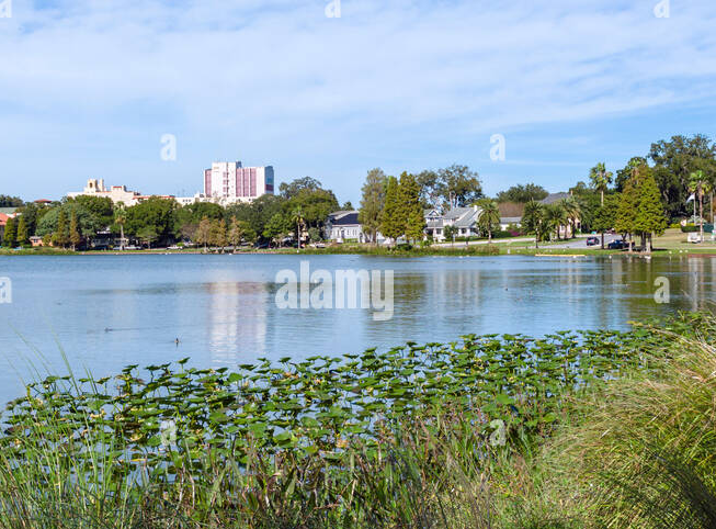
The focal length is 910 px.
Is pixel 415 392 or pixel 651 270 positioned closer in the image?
pixel 415 392

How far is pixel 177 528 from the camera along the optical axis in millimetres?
4056

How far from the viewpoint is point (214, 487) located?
4546 mm

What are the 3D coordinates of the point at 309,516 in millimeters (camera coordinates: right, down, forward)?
(-240, 1250, 4435)

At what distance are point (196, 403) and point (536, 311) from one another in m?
20.2

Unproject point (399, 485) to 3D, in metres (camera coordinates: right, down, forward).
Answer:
(0.22, 1.15, 4.68)

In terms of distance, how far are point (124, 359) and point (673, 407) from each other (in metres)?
12.9

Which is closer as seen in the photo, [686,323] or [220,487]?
[220,487]

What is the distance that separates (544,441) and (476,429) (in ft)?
3.08

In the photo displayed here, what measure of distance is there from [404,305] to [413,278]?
20.9 meters

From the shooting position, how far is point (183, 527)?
4.07 metres

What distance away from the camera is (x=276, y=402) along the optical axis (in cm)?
903

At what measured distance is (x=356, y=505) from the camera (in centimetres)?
515

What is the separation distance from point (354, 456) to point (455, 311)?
2220cm

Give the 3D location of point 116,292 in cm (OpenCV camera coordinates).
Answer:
(-1080, 127, 4052)

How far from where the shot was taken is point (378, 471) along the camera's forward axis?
5.60 m

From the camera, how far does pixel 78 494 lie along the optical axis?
3852 mm

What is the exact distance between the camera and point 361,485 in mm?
5761

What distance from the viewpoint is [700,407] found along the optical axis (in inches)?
215

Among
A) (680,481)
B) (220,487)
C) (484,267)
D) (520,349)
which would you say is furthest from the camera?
(484,267)

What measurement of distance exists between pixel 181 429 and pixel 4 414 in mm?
4089

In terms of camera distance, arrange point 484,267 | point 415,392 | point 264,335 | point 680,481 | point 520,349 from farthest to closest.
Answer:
point 484,267 → point 264,335 → point 520,349 → point 415,392 → point 680,481
